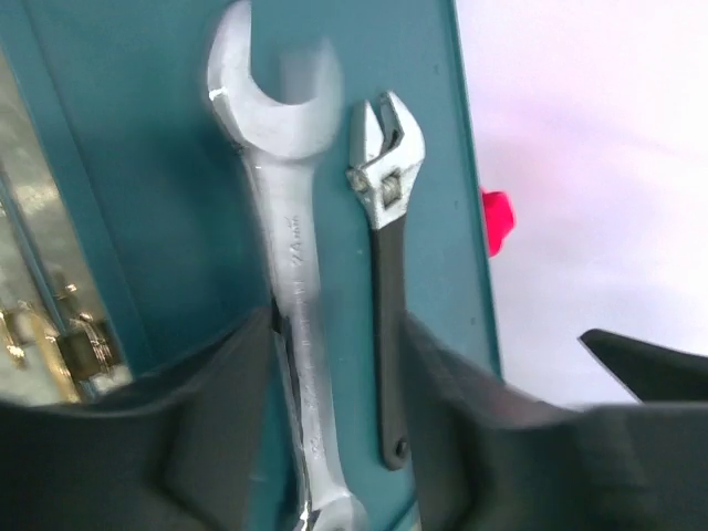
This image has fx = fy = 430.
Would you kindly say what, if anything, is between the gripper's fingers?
A large silver open-ended wrench is between the gripper's fingers, along with a smaller adjustable wrench beside it that one finger partly overlaps.
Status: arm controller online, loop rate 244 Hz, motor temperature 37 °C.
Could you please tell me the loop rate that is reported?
The reported loop rate is 244 Hz.
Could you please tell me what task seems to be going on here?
The gripper seems to be picking up or placing a wrench on a teal surface.
At what distance from the camera does pixel x=346, y=185 appear? A rough figure will do. Tell me briefly.
Pixel x=346, y=185 lies at roughly 20 cm from the camera.
Compare pixel x=137, y=45 with pixel x=287, y=471: which one is closer to the camera? Use a full sentence.
Between pixel x=137, y=45 and pixel x=287, y=471, the one that comes first in depth is pixel x=137, y=45.
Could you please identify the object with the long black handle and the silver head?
It is an adjustable wrench.
Work out how far the spanner at x=290, y=254 is from the camera's viewpoint. A rough figure will do. Use a full sentence.
The photo places the spanner at x=290, y=254 at a depth of 18 cm.
